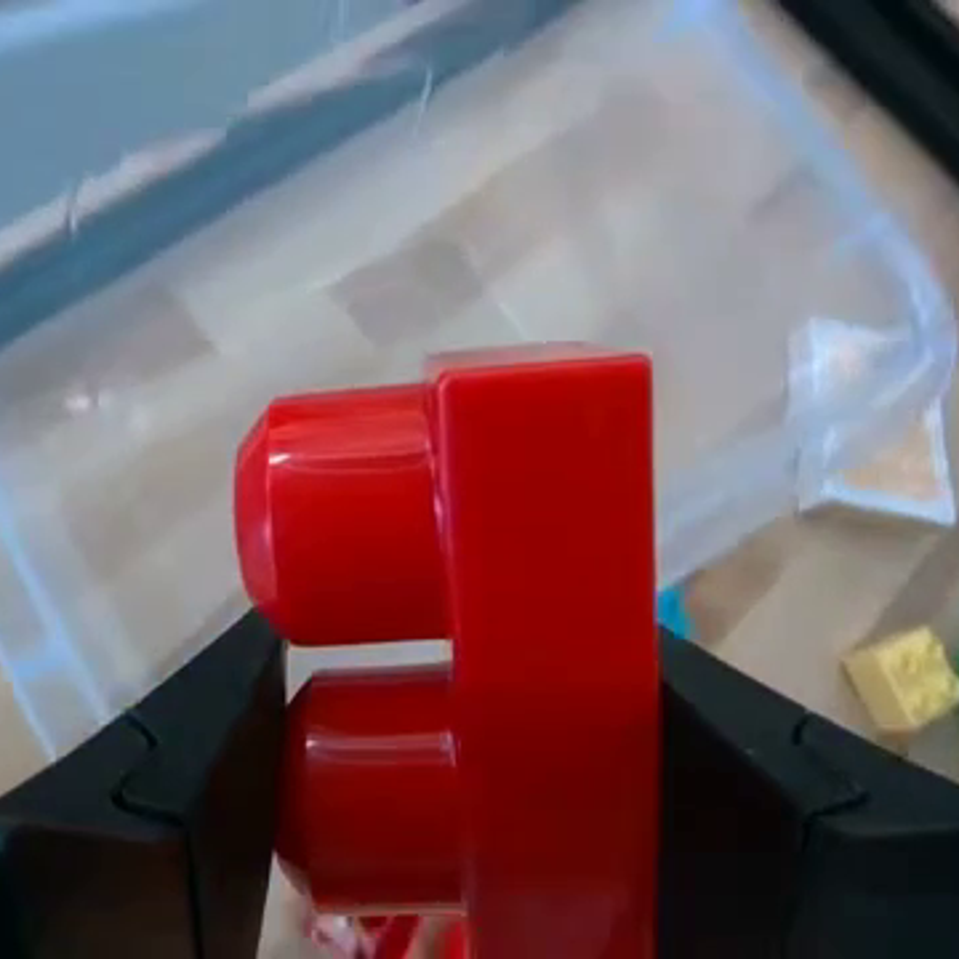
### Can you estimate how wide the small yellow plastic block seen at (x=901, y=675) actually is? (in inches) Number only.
1.5

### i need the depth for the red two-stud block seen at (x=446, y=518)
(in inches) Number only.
3.0

